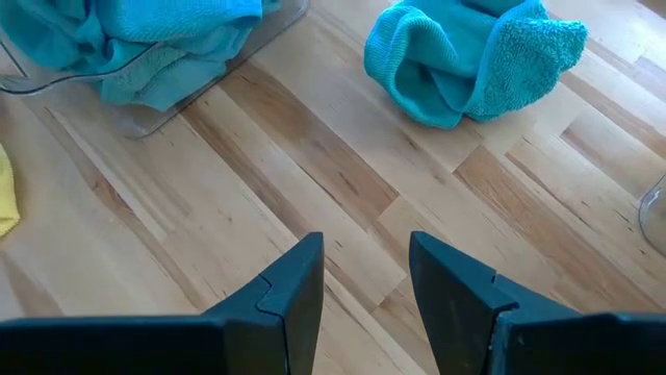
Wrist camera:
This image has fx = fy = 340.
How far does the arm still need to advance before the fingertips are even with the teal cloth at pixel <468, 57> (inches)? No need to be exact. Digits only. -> 7
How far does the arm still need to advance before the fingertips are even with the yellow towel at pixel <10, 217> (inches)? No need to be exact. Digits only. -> 7
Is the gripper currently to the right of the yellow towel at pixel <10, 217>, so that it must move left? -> yes
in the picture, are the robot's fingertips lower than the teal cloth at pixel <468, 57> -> yes
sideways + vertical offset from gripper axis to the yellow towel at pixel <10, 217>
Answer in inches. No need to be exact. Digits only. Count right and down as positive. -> [-12, 3]
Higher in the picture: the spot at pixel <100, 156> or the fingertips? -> the spot at pixel <100, 156>
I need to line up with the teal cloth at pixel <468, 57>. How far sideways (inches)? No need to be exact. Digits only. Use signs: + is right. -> 4
